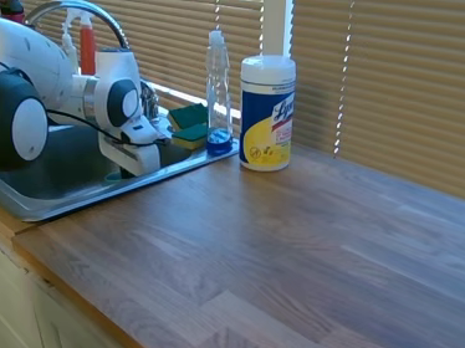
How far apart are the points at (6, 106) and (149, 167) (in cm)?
50.6
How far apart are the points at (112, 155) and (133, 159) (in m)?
0.099
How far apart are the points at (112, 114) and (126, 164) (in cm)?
19.0
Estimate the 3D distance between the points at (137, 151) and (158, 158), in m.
0.048
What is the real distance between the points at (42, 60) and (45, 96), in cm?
5.0
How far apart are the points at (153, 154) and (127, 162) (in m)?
0.083
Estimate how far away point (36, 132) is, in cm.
54.0
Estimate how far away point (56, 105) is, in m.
0.698
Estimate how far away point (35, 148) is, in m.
0.550
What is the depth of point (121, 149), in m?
1.061
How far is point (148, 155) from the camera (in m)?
0.996
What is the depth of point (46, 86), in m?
0.649
